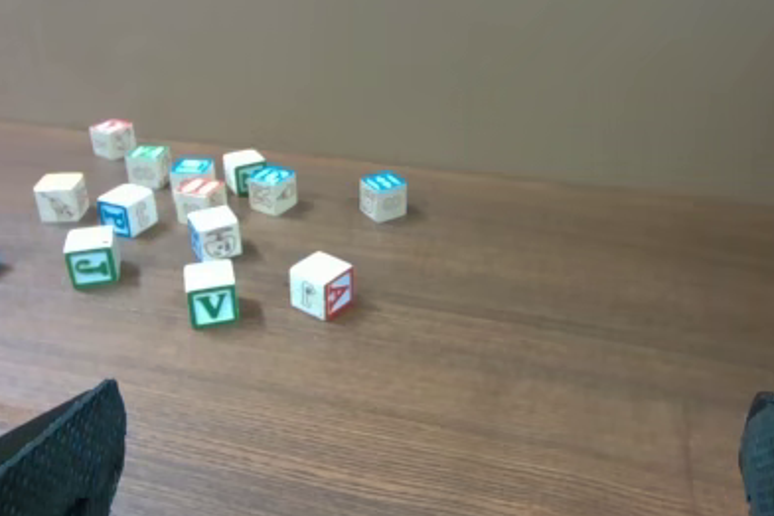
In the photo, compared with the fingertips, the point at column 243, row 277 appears higher.
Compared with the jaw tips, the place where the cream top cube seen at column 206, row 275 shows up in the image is higher.
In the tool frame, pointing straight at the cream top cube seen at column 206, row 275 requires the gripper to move down.
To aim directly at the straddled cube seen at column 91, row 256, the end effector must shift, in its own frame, down.
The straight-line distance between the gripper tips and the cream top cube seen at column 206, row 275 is 13 in.
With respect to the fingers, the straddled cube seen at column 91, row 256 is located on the left.
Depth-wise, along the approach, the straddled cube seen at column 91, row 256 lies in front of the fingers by 12 in.
